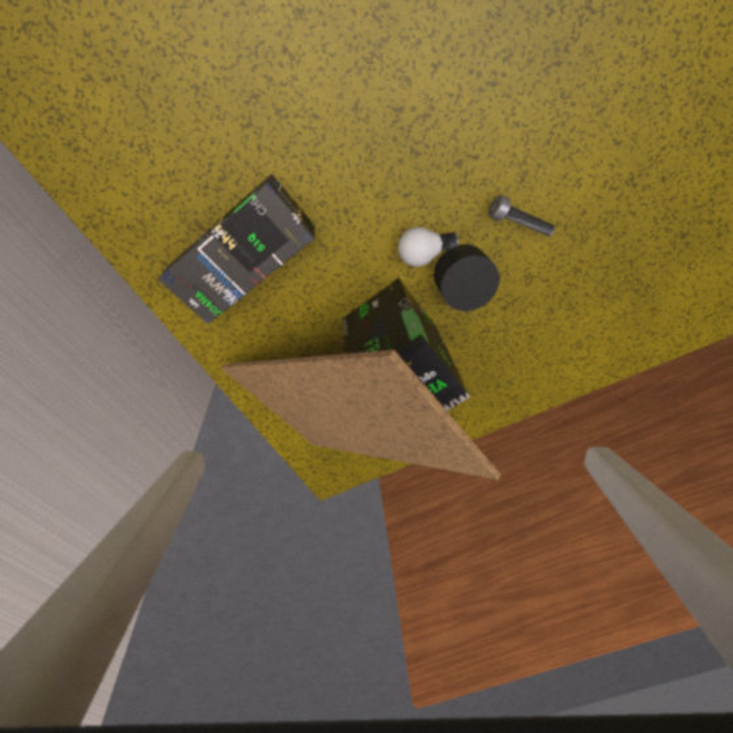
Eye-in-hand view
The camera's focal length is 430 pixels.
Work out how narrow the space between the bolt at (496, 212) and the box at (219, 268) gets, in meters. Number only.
0.140
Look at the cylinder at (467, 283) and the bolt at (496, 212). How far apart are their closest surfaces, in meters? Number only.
0.026
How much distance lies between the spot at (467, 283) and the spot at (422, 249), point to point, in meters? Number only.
0.051
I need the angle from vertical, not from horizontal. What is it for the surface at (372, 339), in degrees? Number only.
0
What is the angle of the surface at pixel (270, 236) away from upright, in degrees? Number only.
90
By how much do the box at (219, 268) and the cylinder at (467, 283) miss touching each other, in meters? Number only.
0.109
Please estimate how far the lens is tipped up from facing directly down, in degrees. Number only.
34
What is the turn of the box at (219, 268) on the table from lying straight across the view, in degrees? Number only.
37
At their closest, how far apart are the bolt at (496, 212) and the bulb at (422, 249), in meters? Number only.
0.030
